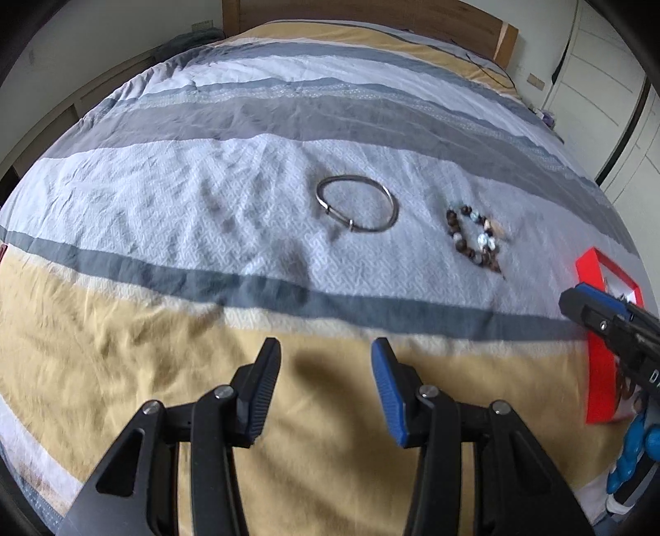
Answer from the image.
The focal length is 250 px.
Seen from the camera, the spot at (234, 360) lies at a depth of 0.13 m.
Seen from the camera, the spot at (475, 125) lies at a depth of 0.35 m.
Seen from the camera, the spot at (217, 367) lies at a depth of 0.13 m.
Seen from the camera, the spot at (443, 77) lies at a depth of 0.57 m.
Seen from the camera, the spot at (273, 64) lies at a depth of 0.45 m.
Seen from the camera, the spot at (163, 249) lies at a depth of 0.17 m.
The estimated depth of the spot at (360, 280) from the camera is 0.17 m.
